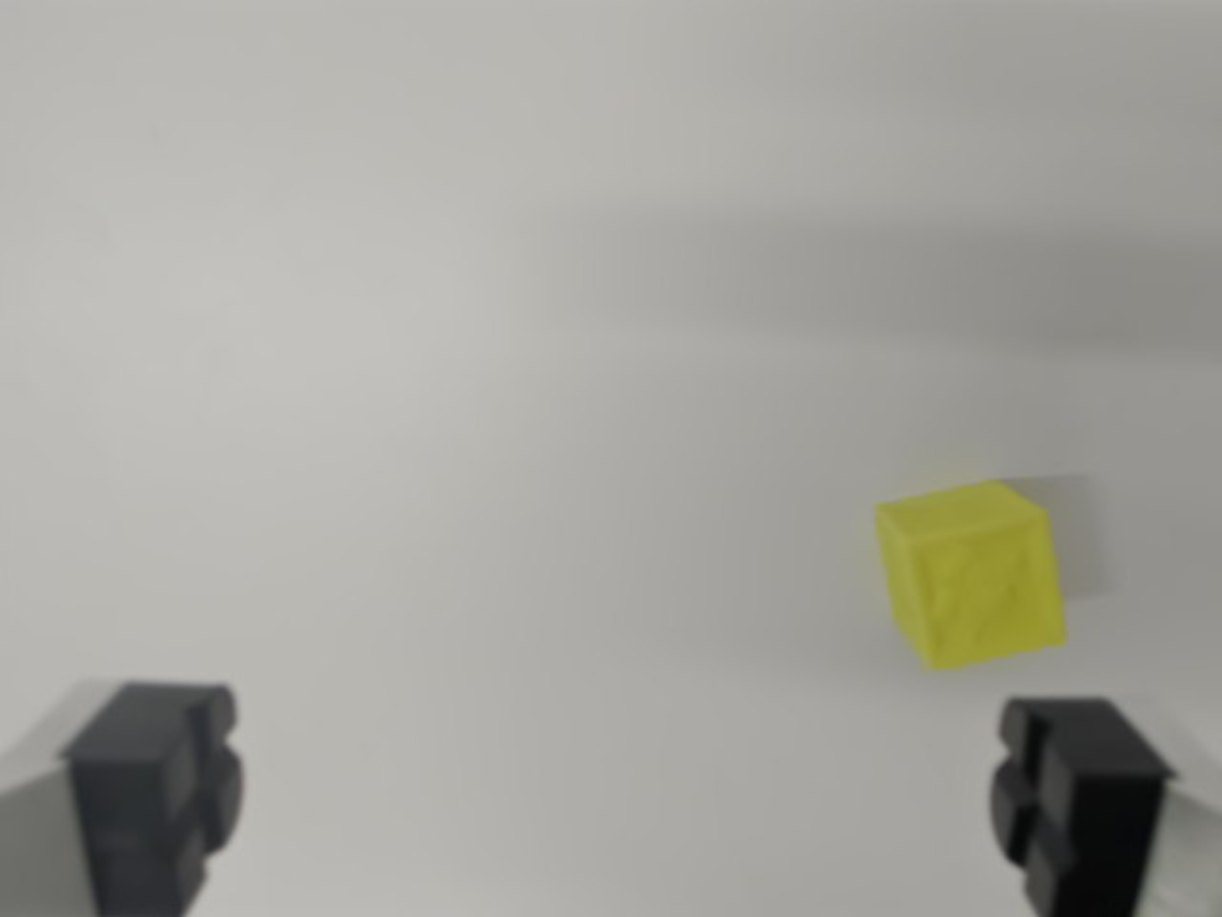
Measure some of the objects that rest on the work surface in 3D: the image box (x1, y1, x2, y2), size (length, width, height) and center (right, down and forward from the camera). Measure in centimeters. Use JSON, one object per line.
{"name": "yellow cube", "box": [876, 481, 1065, 669], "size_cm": [6.2, 6.2, 5.0], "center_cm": [14.5, 4.5, 39.6]}

